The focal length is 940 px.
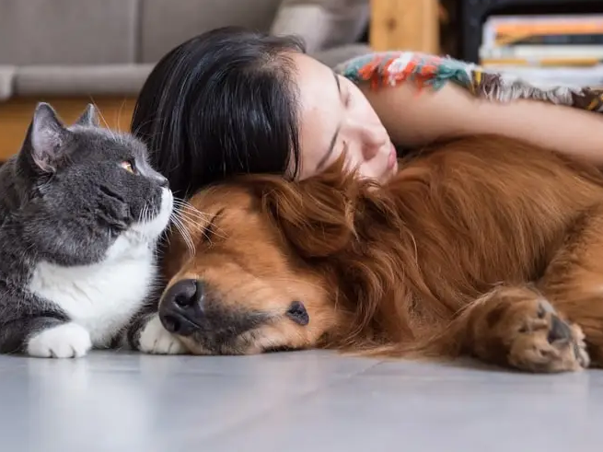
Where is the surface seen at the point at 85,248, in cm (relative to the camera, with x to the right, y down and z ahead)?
(-28, 3, 122)

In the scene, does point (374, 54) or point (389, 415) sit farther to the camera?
point (374, 54)

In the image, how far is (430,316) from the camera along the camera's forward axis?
126 centimetres

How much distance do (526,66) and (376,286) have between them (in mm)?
1875

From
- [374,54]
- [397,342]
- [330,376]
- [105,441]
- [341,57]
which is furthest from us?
[341,57]

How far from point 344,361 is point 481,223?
0.99 ft

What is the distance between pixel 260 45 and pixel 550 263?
1.90 feet

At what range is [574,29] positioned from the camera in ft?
9.52

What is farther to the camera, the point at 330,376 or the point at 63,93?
the point at 63,93

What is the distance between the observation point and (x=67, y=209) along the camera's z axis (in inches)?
47.1

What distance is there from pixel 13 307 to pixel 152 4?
9.27 feet

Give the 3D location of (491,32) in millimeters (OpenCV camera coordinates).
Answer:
(602, -613, 2963)

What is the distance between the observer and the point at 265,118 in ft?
4.55

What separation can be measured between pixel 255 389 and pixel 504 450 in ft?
1.04

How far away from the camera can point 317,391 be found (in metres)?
0.90

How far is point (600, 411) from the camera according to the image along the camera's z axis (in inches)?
31.1

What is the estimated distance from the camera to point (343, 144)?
4.70ft

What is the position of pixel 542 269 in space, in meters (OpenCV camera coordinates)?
(0.33, 0.06, 1.26)

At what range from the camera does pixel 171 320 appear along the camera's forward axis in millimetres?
1161

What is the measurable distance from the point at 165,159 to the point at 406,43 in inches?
52.6

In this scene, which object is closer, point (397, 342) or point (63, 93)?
point (397, 342)

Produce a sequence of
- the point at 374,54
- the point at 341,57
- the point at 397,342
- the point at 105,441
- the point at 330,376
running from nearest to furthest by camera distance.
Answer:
1. the point at 105,441
2. the point at 330,376
3. the point at 397,342
4. the point at 374,54
5. the point at 341,57

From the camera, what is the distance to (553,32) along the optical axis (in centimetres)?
291
